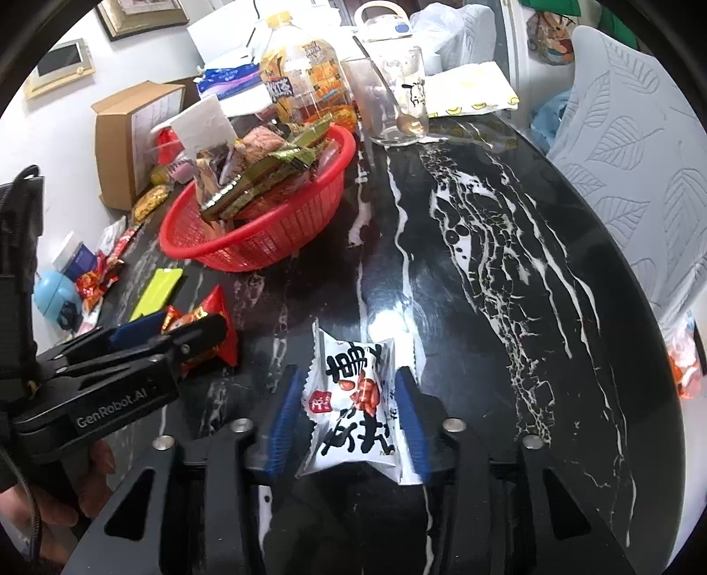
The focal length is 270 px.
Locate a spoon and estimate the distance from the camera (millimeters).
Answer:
[393,106], 218 millimeters

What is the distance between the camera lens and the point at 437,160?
231 mm

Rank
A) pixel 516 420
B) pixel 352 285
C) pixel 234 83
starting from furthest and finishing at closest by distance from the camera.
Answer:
pixel 234 83 > pixel 352 285 > pixel 516 420

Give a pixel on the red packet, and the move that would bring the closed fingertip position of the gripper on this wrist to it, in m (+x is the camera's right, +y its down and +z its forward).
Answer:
(229, 344), offset (-0.076, -0.009, 0.031)

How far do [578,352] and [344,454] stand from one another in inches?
5.25

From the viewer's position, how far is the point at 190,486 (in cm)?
5.6

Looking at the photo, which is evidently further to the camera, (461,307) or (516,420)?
(461,307)

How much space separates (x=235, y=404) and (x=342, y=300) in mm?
94

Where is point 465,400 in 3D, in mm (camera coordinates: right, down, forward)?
(57, 48, 118)

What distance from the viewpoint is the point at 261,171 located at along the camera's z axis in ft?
0.438

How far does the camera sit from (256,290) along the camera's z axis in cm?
19.6

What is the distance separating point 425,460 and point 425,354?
0.257ft

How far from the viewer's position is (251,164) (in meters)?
0.135

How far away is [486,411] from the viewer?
112mm

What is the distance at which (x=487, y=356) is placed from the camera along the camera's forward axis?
0.414 feet

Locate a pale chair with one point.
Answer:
(641, 177)

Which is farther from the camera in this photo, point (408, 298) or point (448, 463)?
point (408, 298)

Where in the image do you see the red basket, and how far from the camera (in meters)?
[248,261], 0.177 meters

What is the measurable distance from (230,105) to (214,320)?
426 mm

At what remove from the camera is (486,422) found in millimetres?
109

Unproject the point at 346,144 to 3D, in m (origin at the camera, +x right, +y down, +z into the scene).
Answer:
(-0.001, -0.111, 0.170)

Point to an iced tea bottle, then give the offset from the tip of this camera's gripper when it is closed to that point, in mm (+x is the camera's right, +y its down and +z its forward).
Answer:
[305,80], offset (-47, -276, 91)

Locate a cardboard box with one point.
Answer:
[128,142]
